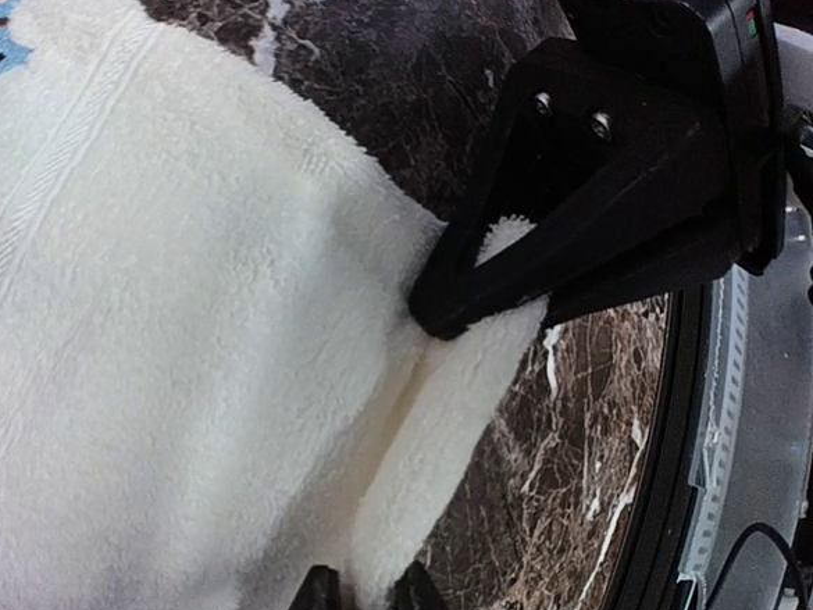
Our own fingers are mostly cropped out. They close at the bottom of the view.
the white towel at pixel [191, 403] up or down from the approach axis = up
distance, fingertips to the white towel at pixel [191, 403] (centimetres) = 5.3
